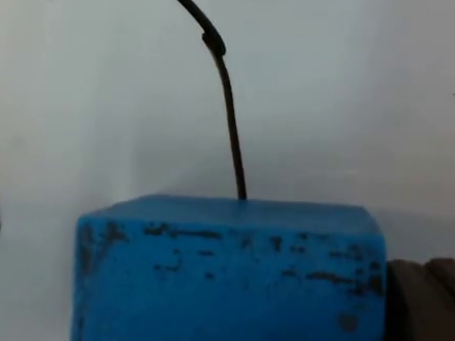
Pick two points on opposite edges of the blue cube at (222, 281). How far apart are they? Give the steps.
Physical span ~ 4.9 cm
Opposite edges: (75, 281), (385, 281)
Span in pixels = 385 - 75 = 310 px
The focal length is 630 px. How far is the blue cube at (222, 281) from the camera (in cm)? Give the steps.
Distance from the camera = focal length * physical span / span in pixels = 630 * 4.9 / 310 = 10.0 cm
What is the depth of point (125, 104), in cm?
15.6
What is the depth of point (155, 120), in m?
0.154
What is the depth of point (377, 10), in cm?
14.4
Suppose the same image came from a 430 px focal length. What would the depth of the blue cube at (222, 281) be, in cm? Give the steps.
Distance from the camera = focal length * physical span / span in pixels = 430 * 4.9 / 310 = 6.8 cm
